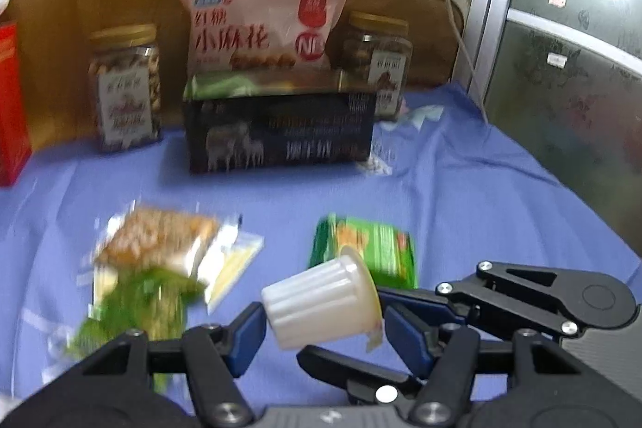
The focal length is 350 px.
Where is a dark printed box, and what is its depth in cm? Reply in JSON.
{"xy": [281, 134], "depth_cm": 34.6}
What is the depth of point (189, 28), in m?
0.403
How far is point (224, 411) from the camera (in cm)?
6.0
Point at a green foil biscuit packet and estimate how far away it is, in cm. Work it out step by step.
Pixel: (369, 245)
Edges: (312, 240), (414, 260)
Span in pixels = √((414 − 312)² + (260 − 240)²) = 104 px
True span ≈ 7.9 cm
Depth = focal length × true span ÷ span in pixels = 350 × 7.9 ÷ 104 = 26.6 cm
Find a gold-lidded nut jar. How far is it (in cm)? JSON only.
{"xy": [126, 88], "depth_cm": 33.5}
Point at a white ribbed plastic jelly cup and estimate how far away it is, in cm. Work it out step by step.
Pixel: (318, 305)
Edges: (272, 330), (376, 290)
Span in pixels = √((376 − 272)² + (330 − 290)²) = 111 px
True span ≈ 4.3 cm
Depth = focal length × true span ÷ span in pixels = 350 × 4.3 ÷ 111 = 13.6 cm
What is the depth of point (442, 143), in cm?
44.0
